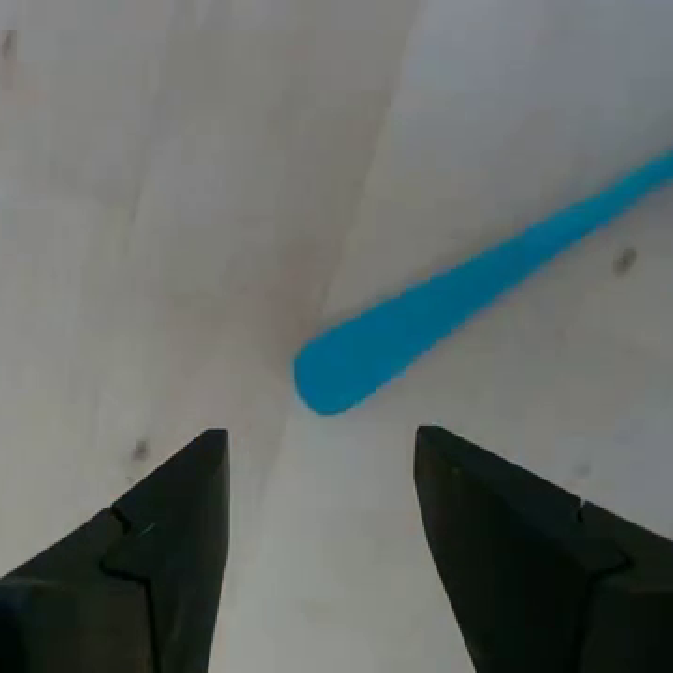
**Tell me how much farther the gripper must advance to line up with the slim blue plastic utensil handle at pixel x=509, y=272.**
The slim blue plastic utensil handle at pixel x=509, y=272: 2.7 centimetres.

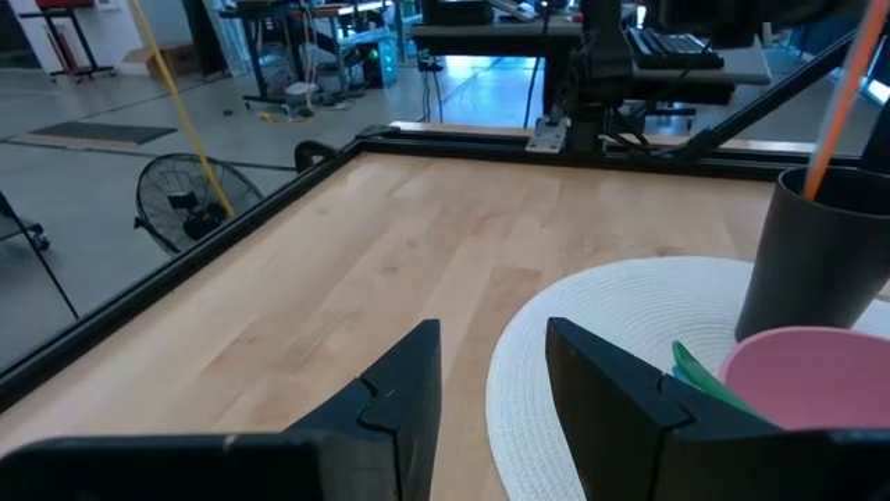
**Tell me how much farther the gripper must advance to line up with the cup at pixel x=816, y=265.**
The cup at pixel x=816, y=265: 15.6 centimetres.

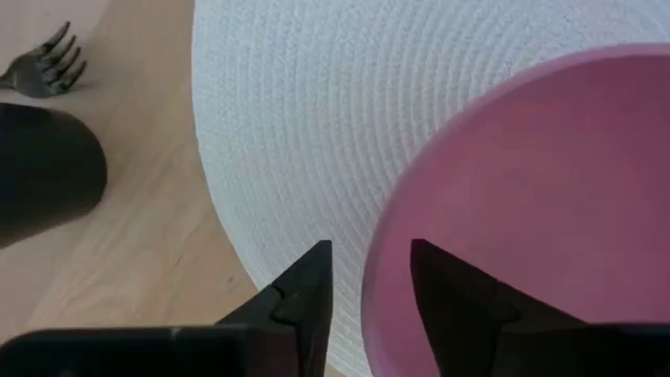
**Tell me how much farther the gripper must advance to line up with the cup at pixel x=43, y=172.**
The cup at pixel x=43, y=172: 3.5 centimetres.

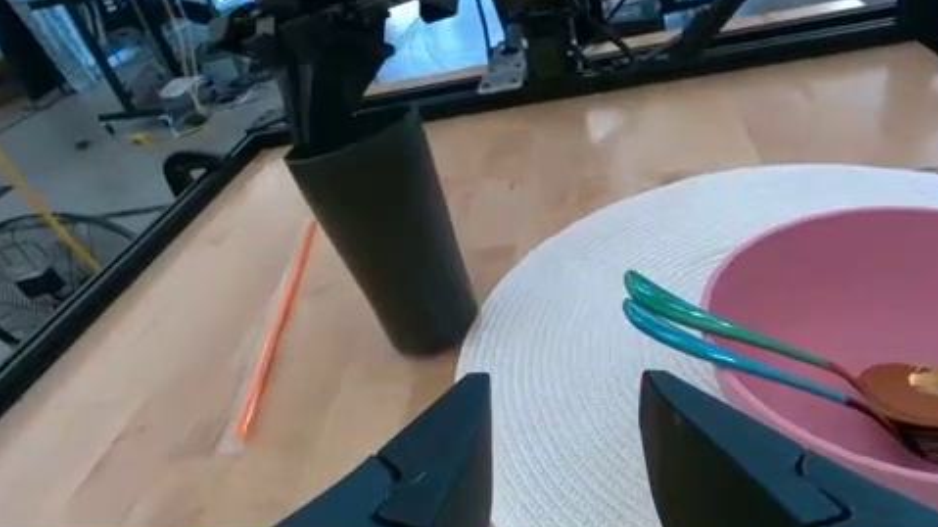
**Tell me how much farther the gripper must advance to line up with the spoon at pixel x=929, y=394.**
The spoon at pixel x=929, y=394: 13.4 centimetres.

